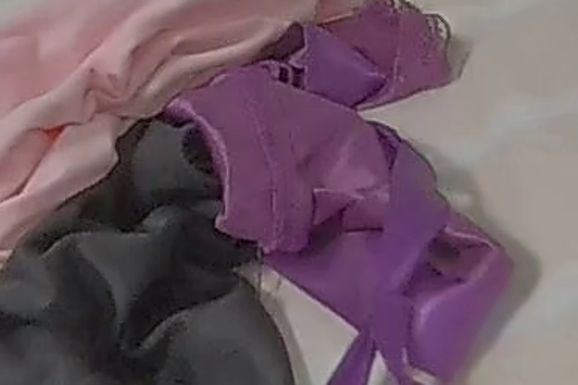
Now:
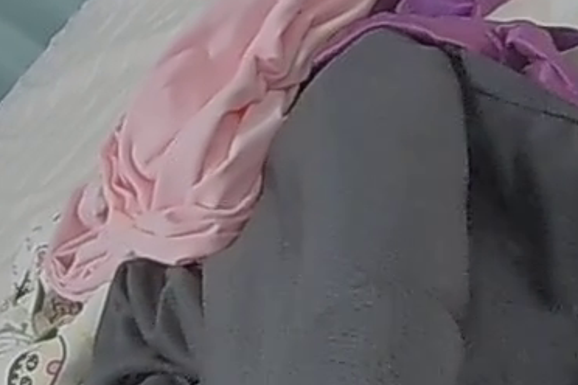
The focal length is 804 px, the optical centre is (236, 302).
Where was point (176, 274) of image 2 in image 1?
out of view
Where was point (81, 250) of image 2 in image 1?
out of view
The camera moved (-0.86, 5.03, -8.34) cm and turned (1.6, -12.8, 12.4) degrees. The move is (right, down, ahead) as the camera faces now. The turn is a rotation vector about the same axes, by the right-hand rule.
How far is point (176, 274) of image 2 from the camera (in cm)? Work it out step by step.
Match in image 1: out of view, so can't triangulate
Depth by eye ~ 38.6 cm
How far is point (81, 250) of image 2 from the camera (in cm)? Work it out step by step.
Match in image 1: out of view, so can't triangulate
Depth by eye ~ 53.0 cm
